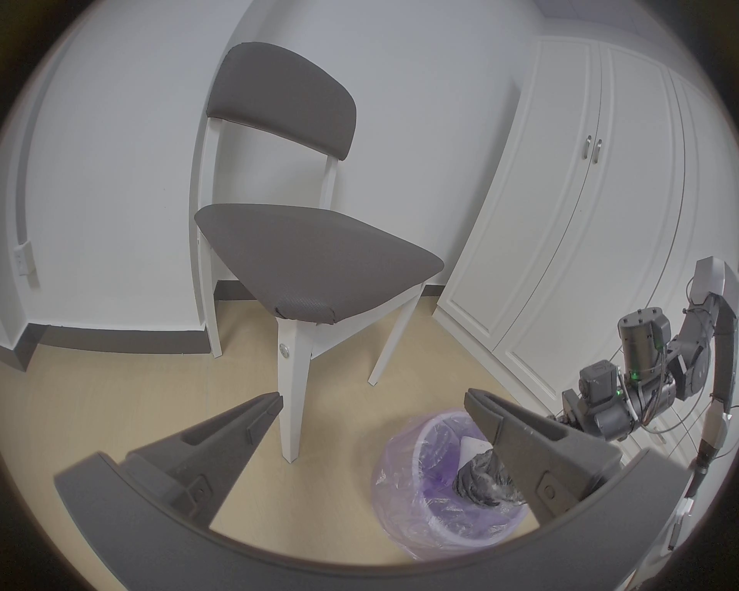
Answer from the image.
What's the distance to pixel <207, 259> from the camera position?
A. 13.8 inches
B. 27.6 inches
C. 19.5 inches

A

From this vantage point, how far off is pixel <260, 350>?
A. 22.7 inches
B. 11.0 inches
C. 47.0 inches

A

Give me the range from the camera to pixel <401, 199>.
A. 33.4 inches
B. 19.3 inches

A

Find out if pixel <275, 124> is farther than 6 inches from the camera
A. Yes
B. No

A

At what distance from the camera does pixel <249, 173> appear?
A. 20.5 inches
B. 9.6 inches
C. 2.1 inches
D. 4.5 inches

A

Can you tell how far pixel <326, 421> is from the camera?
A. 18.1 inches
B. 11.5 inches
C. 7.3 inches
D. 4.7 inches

A

